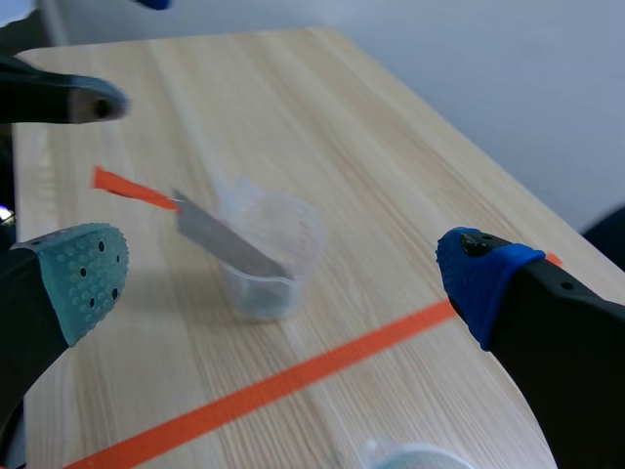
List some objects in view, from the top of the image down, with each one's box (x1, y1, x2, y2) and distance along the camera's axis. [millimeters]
- clear plastic cup: [219, 179, 323, 320], 359 mm
- orange tape strip: [64, 301, 456, 469], 273 mm

